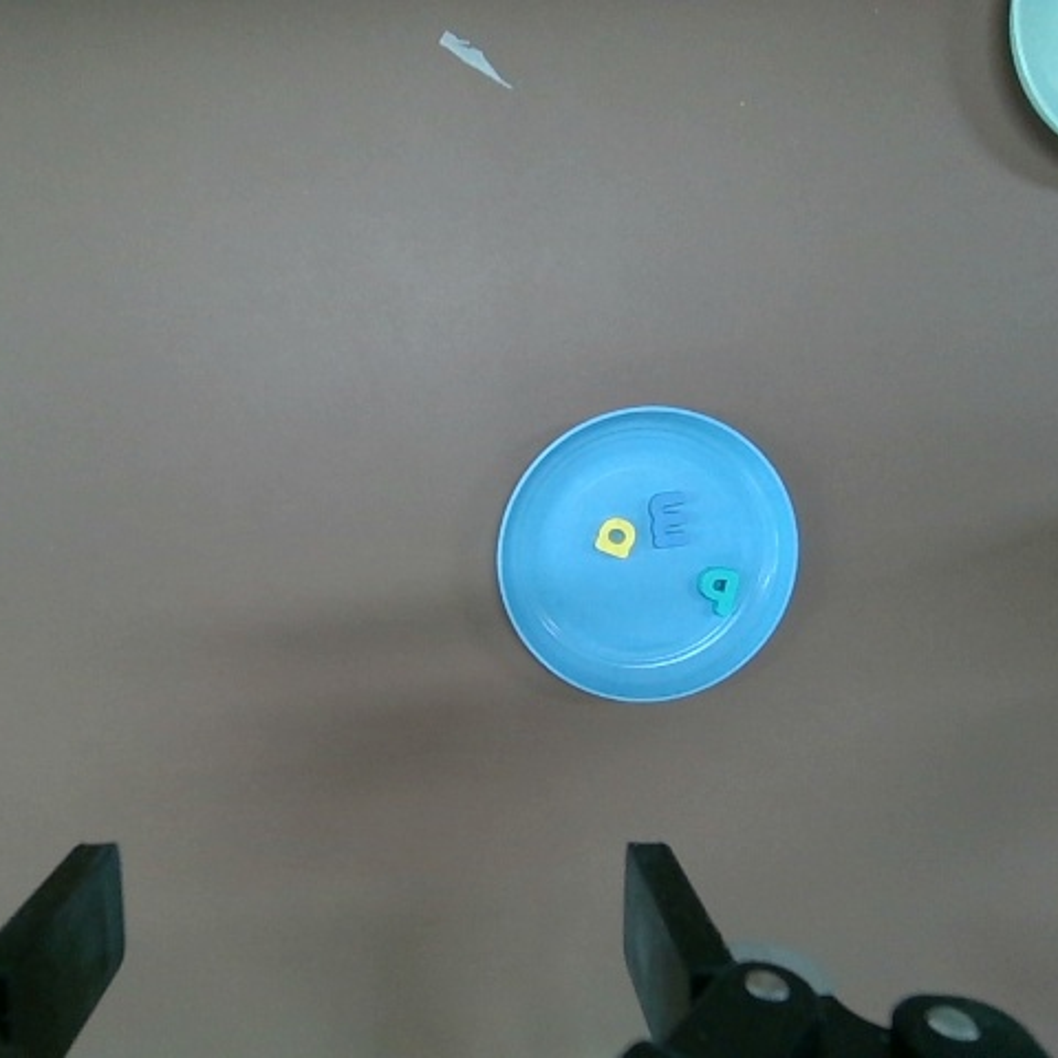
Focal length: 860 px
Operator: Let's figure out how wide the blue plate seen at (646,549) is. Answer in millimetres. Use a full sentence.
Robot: The estimated width of the blue plate seen at (646,549) is 195 millimetres.
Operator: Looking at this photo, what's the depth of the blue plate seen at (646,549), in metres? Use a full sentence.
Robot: The blue plate seen at (646,549) has a depth from the camera of 0.576 metres.
